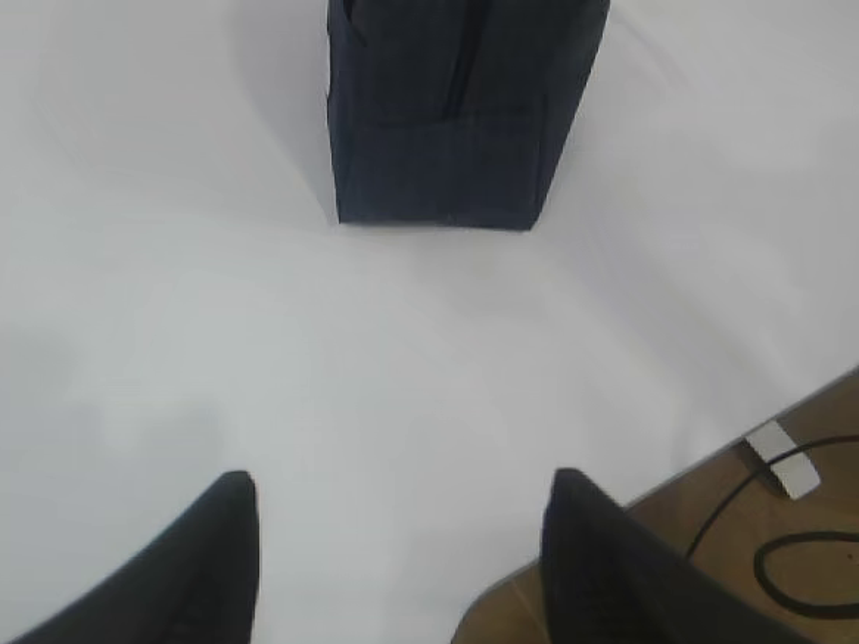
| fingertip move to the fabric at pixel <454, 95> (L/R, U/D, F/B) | 3 cm to the right / 5 cm up / 28 cm forward |
